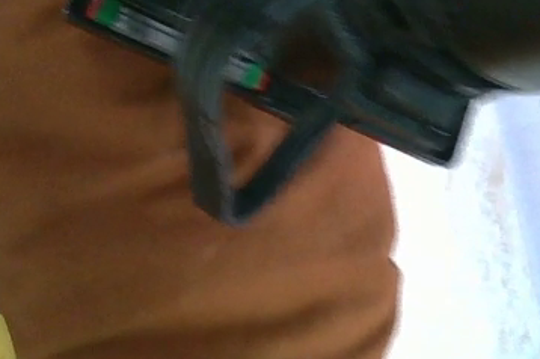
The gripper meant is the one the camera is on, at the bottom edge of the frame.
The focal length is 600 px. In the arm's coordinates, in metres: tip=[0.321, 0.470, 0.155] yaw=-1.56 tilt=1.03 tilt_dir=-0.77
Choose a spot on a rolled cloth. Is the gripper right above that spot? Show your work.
Rolled cloth: pixel (166, 249)
Going straight down, the gripper lands at: (33, 305)
Gap right in the image ≈ 0.022 m
Gap up in the image ≈ 0.014 m
Image right, in the arm's axes = (cos(yaw), sin(yaw)) = (cos(-1.56), sin(-1.56)) = (0.011, -1.000)
Image up, in the arm's axes = (-sin(yaw), cos(yaw)) = (1.000, 0.011)
Move = gap right × image right + gap up × image up = 0.022 × (0.011, -1.000) + 0.014 × (1.000, 0.011) = (0.014, -0.022) m
Goal = tip + move = (0.321, 0.470) + (0.014, -0.022) = (0.335, 0.448) m
Length of the move = √(0.014² + (-0.022)²) = 0.026 m
Lined up (within 0.02 m)? 0.026 ≥ 0.02, so no
